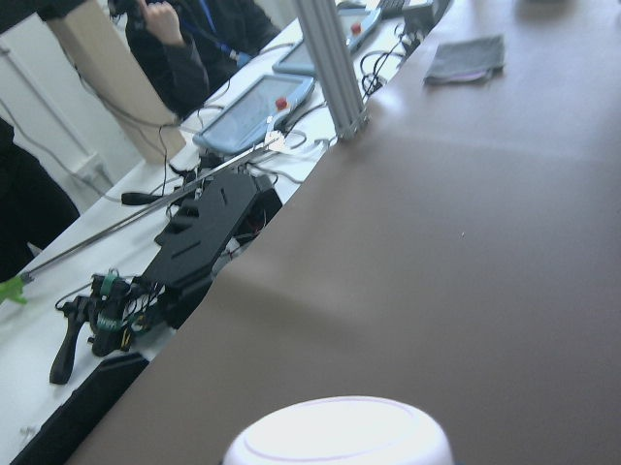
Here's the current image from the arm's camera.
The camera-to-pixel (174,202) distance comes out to 90 centimetres.
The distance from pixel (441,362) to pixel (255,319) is 23 centimetres.
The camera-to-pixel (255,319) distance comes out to 56 centimetres.
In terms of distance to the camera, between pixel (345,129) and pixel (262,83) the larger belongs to pixel (262,83).
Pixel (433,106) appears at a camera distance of 68 centimetres.
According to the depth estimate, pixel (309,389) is 47 centimetres from the camera.
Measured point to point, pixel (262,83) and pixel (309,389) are 80 centimetres apart.
